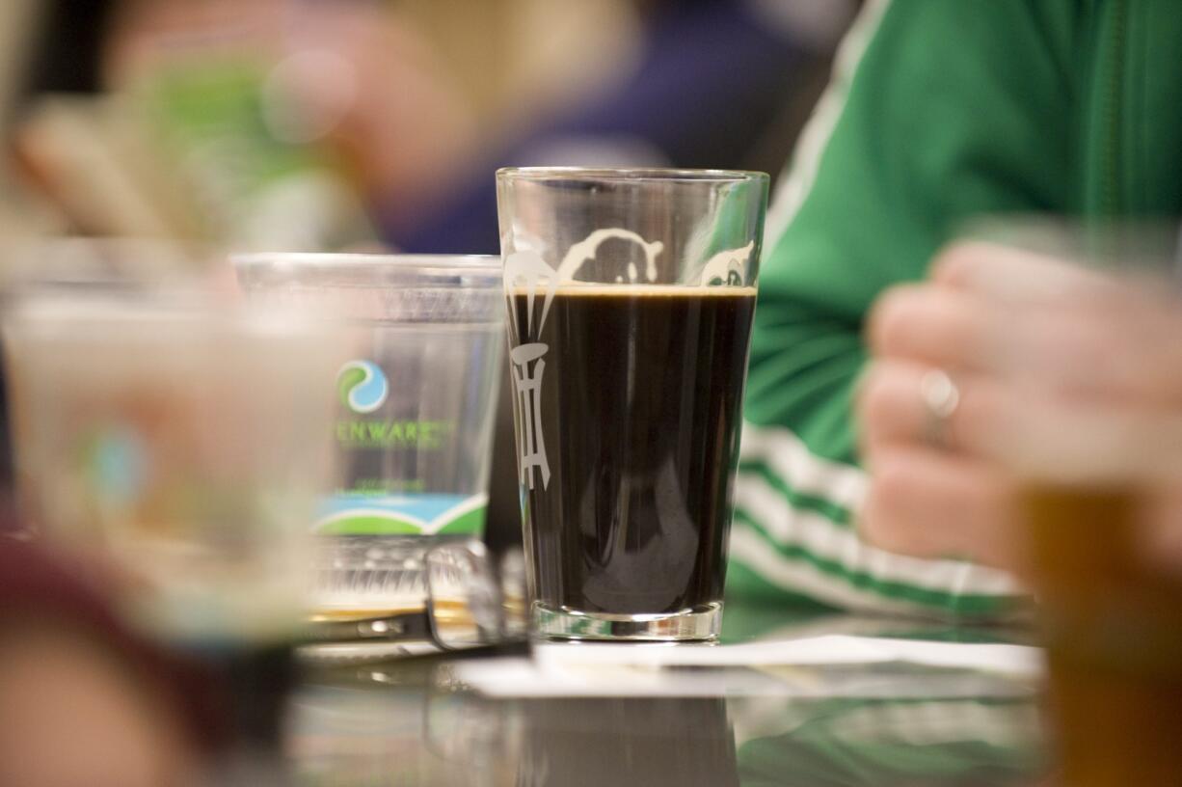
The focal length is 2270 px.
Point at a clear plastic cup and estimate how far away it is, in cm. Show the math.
Position in the image: (401, 396)
Endpoints: (387, 257), (418, 591)
Apparent size = sqrt((418 - 387)^2 + (591 - 257)^2) = 335 px
Physical size: about 11.1 cm
Depth = focal length * physical size / apparent size = 2270 * 11.1 / 335 = 75.2 cm
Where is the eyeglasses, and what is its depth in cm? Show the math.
Position in the image: (440, 591)
Endpoints: (312, 622), (524, 596)
Apparent size = sqrt((524 - 312)^2 + (622 - 596)^2) = 214 px
Physical size: about 7.0 cm
Depth = focal length * physical size / apparent size = 2270 * 7.0 / 214 = 74.3 cm
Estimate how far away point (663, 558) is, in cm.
71.5
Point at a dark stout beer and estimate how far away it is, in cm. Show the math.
Position in the image: (632, 444)
Endpoints: (618, 613), (644, 287)
Apparent size = sqrt((644 - 618)^2 + (613 - 287)^2) = 327 px
Physical size: about 10.3 cm
Depth = focal length * physical size / apparent size = 2270 * 10.3 / 327 = 71.5 cm
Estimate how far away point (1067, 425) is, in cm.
54.6
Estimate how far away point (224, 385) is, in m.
0.58
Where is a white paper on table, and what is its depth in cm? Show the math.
Position in the image: (765, 669)
Endpoints: (458, 673), (1039, 664)
Apparent size = sqrt((1039 - 458)^2 + (673 - 664)^2) = 581 px
Physical size: about 17.9 cm
Depth = focal length * physical size / apparent size = 2270 * 17.9 / 581 = 69.9 cm
